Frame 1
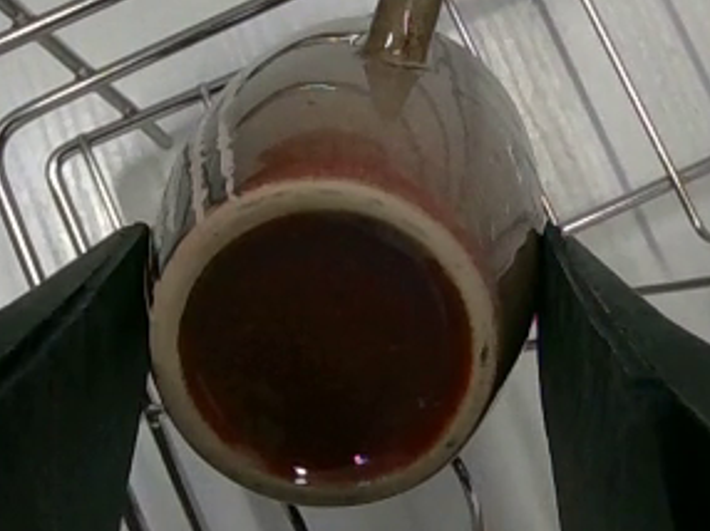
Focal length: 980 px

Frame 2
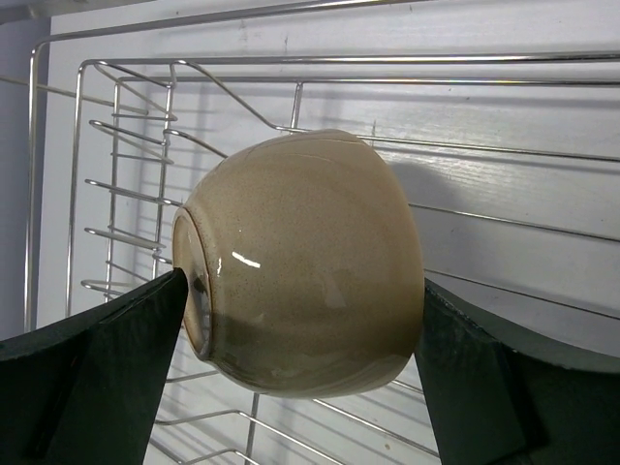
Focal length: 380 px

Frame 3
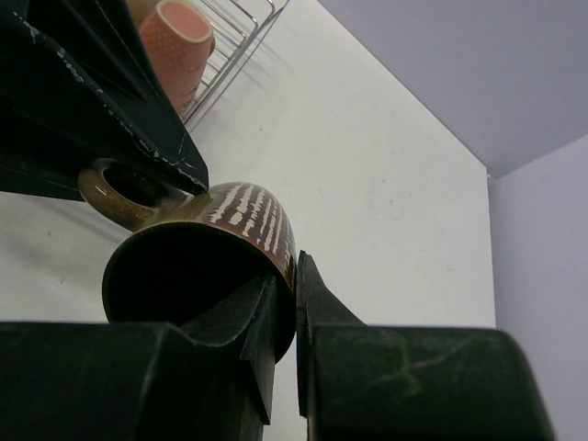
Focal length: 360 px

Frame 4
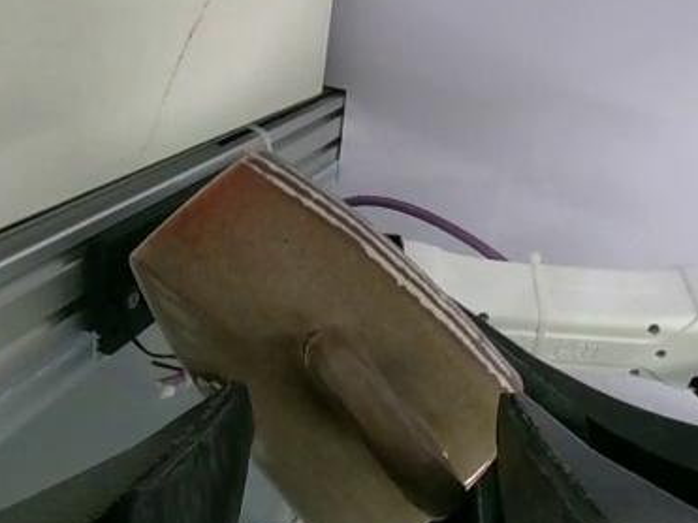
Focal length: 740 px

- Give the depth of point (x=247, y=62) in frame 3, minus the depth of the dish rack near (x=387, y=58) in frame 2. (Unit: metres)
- 0.282 m
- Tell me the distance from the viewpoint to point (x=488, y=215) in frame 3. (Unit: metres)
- about 0.745 m
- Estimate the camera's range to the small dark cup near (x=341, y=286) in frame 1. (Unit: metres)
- about 0.116 m
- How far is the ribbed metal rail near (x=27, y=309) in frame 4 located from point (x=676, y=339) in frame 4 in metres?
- about 0.343 m
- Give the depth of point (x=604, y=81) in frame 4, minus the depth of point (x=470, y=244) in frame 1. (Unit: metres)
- 0.515 m
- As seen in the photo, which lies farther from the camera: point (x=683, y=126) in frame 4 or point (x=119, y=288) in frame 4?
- point (x=683, y=126) in frame 4
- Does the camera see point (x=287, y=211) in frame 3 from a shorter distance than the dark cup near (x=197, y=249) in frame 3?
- no
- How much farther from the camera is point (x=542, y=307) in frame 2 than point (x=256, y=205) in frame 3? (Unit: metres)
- 0.037 m
